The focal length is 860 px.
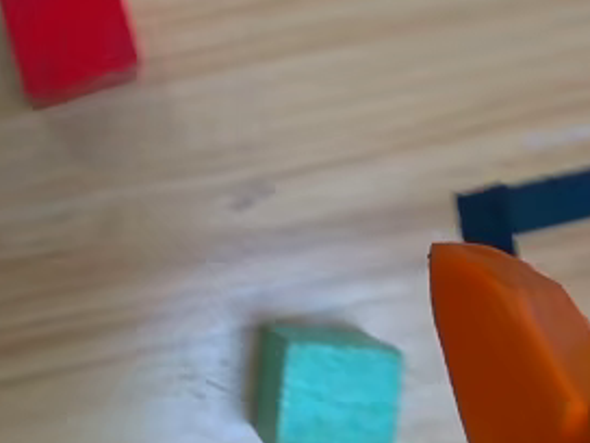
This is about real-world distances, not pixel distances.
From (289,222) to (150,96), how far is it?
0.233ft

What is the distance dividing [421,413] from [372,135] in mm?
109

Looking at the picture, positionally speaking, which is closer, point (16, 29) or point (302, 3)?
point (16, 29)

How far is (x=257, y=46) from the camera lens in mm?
327

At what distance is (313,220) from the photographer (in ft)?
1.090

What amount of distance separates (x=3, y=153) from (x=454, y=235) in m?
0.175

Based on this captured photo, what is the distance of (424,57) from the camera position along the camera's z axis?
34.1 centimetres

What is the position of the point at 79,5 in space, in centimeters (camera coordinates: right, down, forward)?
(-7.0, -7.1, 27.2)

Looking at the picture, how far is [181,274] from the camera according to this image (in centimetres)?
32.1

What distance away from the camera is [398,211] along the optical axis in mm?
339

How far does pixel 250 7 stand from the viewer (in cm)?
32.6

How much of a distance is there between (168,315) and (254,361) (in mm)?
37

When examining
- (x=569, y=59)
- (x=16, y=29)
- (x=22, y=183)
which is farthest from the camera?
(x=569, y=59)

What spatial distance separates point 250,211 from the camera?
32.7 cm

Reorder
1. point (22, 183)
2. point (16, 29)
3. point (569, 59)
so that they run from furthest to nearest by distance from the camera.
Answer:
point (569, 59) → point (22, 183) → point (16, 29)

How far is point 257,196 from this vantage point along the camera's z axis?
327 millimetres

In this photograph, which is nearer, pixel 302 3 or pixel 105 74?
pixel 105 74

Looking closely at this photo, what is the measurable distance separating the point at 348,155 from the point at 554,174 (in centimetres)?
8.1

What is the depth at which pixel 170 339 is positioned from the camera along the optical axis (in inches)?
12.61

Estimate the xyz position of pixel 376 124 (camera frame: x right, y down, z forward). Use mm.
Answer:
(30, -37, 337)

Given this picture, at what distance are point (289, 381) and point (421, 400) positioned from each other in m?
0.075

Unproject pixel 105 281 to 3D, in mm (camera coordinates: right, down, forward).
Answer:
(-71, 22, 315)

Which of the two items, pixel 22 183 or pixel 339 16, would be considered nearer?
pixel 22 183
